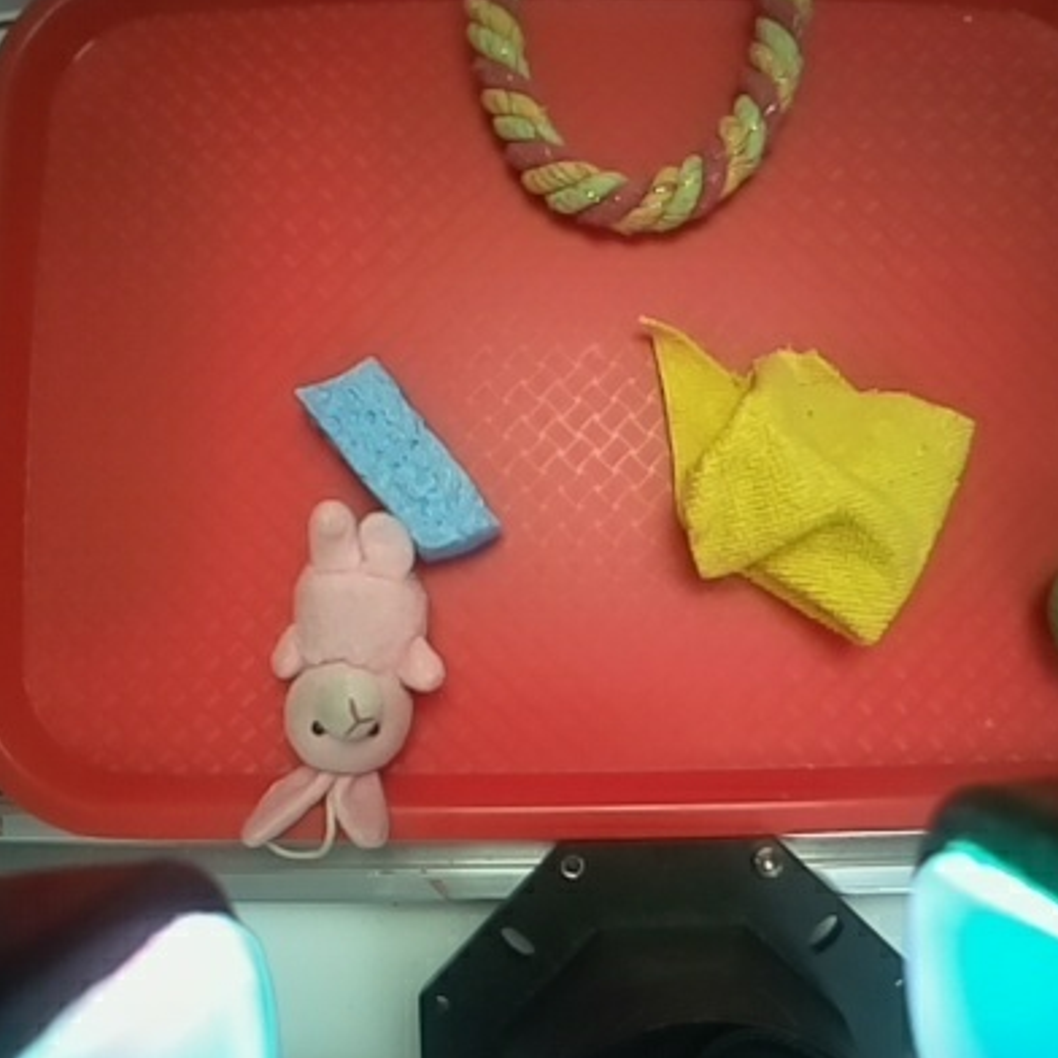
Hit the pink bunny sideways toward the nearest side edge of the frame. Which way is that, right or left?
left
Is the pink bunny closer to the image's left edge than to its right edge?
yes
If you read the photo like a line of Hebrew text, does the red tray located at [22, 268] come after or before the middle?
after
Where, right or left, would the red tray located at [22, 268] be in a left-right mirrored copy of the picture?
right
